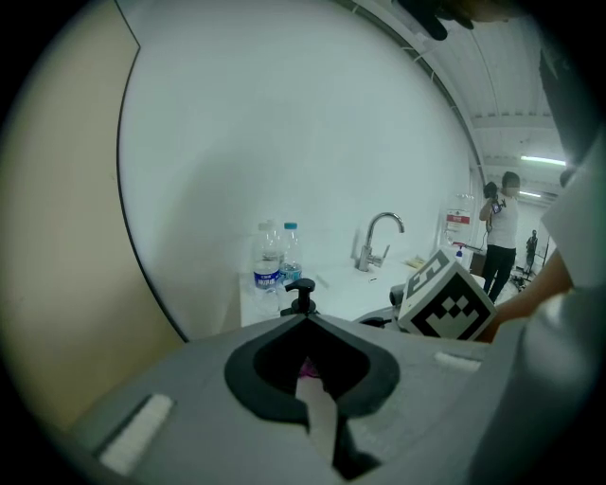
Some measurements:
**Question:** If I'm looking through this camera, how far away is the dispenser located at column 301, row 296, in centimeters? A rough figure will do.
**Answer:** 23 cm

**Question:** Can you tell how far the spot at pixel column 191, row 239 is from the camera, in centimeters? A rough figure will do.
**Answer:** 38 cm

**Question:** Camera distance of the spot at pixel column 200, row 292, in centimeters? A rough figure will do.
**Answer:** 41 cm

